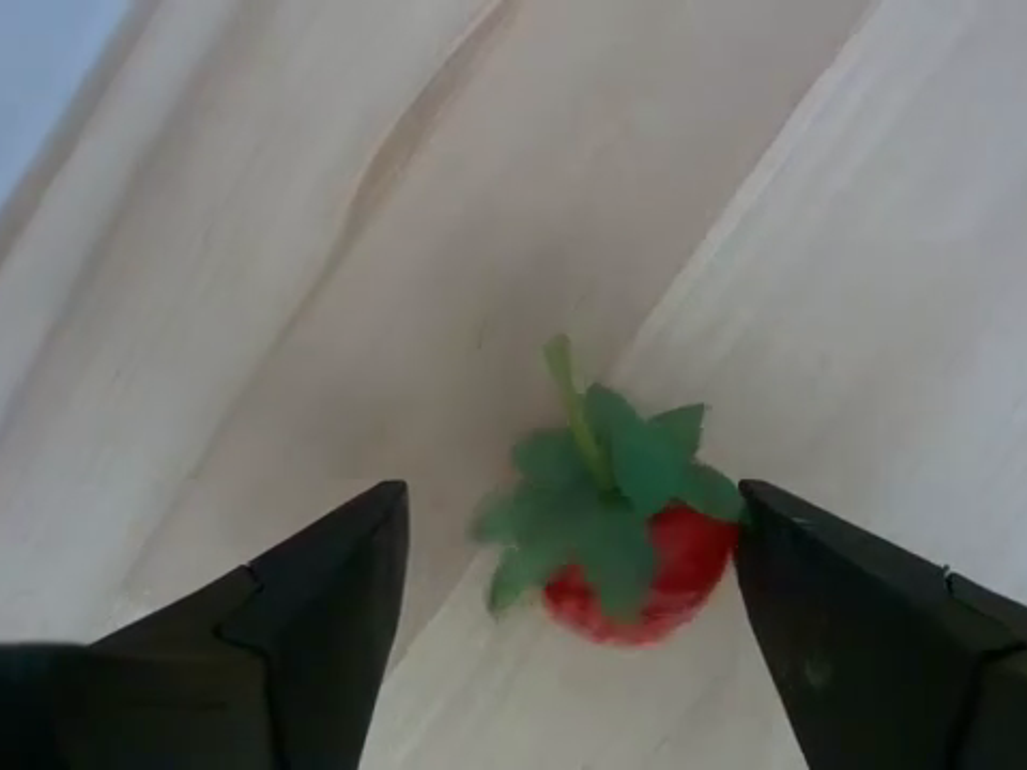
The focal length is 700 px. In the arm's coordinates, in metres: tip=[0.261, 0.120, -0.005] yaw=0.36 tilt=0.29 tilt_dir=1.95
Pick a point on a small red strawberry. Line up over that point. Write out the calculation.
Small red strawberry: at (617, 542)
Spot straight below the gripper: (569, 513)
Offset right in the image: about 0.006 m
Offset up in the image: about -0.001 m
Image right, in the arm's axes = (cos(yaw), sin(yaw)) = (cos(0.36), sin(0.36)) = (0.936, 0.352)
Image up, in the arm's axes = (-sin(yaw), cos(yaw)) = (-0.352, 0.936)
Move = offset right * image right + offset up * image up = 0.006 * (0.936, 0.352) + (-0.001) * (-0.352, 0.936) = (0.006, 0.001) m
Goal = tip + move = (0.261, 0.120) + (0.006, 0.001) = (0.267, 0.121) m
Distance to move = sqrt(0.006^2 + 0.001^2) = 0.006 m
Lined up to begin with (within 0.02 m)? 0.006 < 0.02, so yes
